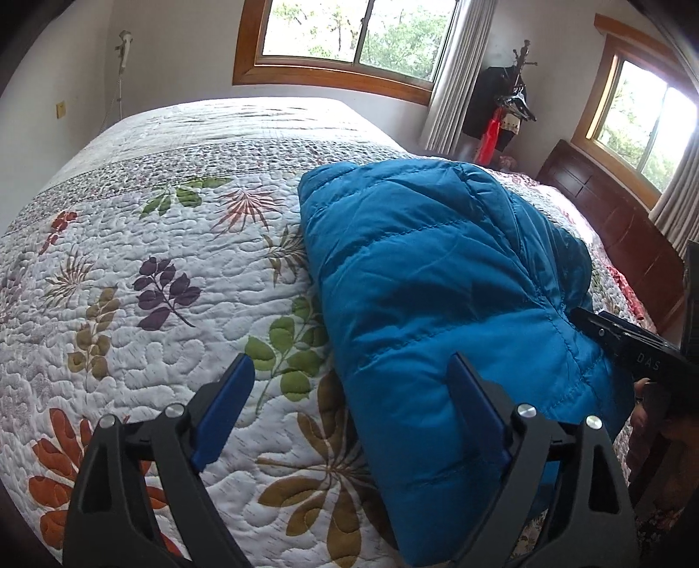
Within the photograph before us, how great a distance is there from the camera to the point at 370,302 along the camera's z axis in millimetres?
149

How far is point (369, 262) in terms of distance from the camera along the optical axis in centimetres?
16.1

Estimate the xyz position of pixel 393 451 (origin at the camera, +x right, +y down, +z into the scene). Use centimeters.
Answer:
(2.0, 7.7, 10.8)

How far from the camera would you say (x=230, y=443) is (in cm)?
13.2

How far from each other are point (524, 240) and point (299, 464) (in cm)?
21.8

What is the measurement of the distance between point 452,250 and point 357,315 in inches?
2.75

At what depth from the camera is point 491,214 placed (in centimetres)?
17.2

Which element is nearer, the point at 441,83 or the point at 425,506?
the point at 425,506

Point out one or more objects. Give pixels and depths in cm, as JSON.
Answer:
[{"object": "floral quilt", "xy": [132, 261], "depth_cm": 20.6}, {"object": "blue puffer jacket", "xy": [437, 284], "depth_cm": 14.5}]

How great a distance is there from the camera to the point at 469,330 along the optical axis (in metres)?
0.132

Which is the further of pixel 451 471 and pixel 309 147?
pixel 309 147

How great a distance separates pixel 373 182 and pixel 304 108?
757 mm

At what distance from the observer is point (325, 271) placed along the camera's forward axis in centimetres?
18.5

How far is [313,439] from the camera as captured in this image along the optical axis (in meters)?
0.146

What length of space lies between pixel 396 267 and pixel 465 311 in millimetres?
47

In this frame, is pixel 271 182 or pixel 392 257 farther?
pixel 271 182

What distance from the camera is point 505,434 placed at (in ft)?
0.211

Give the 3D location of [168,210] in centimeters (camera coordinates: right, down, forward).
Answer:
(-22.8, -9.6, 26.8)
